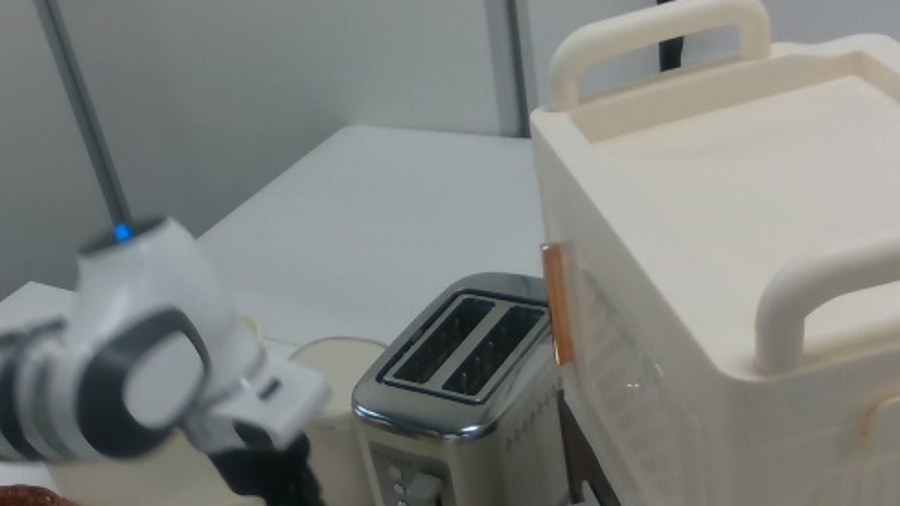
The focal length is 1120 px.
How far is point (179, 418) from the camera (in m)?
0.76
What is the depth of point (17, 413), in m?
0.75
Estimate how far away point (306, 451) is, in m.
0.87
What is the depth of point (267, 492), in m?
0.86
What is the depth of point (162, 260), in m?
0.77
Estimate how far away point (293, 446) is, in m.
0.86
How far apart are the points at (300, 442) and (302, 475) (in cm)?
5.1
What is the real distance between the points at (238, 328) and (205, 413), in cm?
6.7
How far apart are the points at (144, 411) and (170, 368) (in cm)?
3.4
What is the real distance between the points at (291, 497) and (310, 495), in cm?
2.4
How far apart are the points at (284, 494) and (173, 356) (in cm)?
17.3
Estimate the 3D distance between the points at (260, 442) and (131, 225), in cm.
17.9
